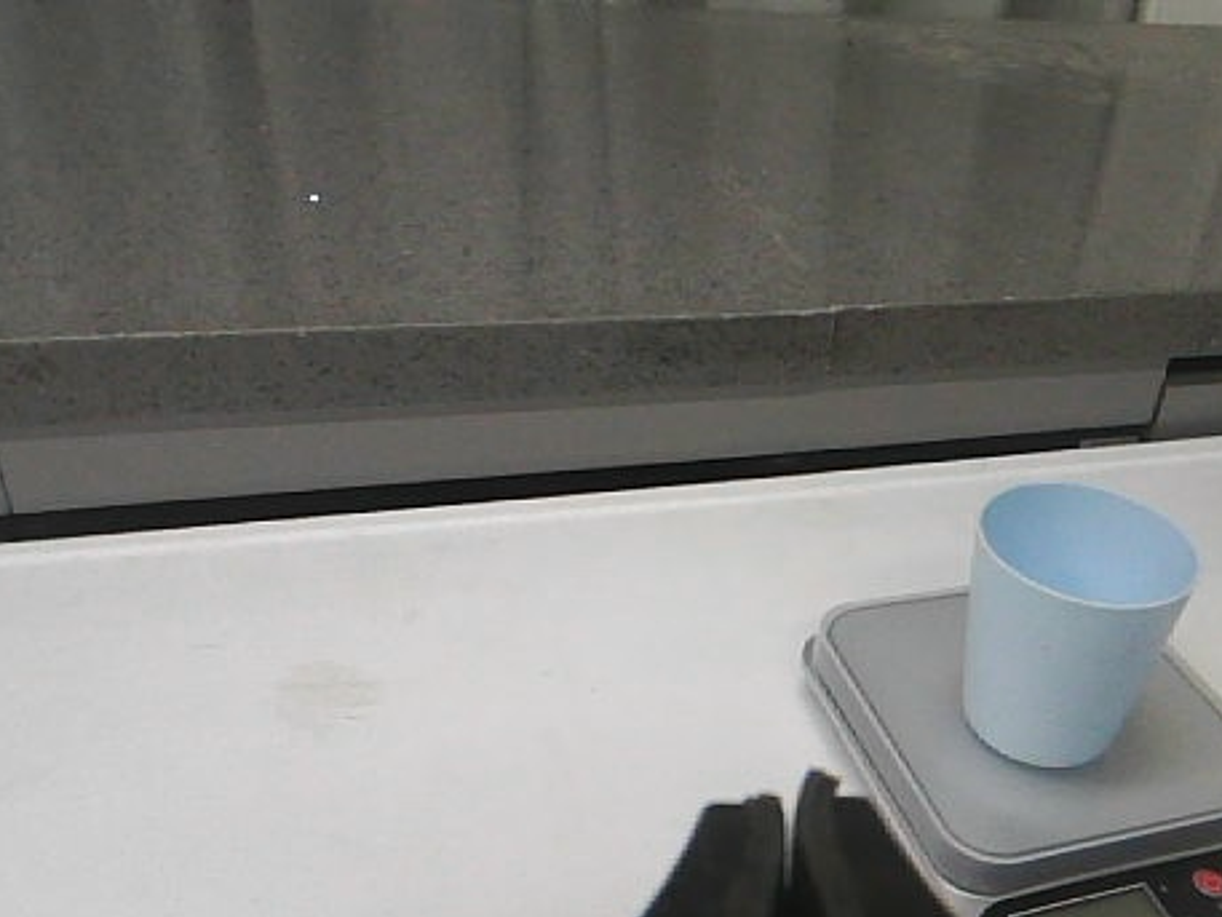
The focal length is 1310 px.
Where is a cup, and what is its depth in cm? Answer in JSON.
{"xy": [1084, 576], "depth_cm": 47.7}
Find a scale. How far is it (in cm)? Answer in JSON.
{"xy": [1148, 894], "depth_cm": 44.8}
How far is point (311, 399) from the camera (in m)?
0.58
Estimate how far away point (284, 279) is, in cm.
59.7
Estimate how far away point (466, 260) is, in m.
0.64
